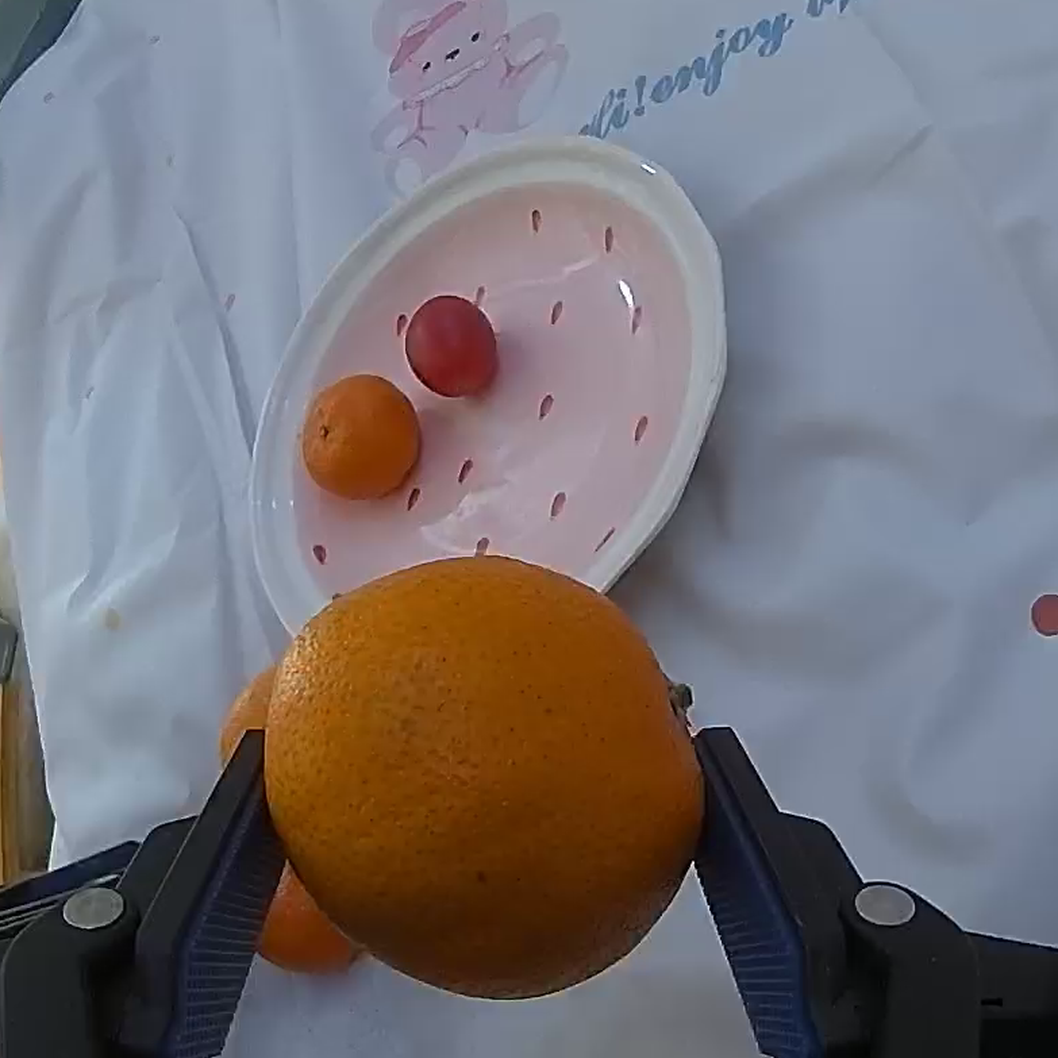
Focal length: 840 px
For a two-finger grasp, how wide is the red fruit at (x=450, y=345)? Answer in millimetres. Approx. 32 mm
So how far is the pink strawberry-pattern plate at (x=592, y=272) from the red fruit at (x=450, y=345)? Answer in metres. Approx. 0.055 m
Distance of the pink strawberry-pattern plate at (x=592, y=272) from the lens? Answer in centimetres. Approx. 27.6 cm
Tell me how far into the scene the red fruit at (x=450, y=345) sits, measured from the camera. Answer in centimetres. Approx. 28.0 cm
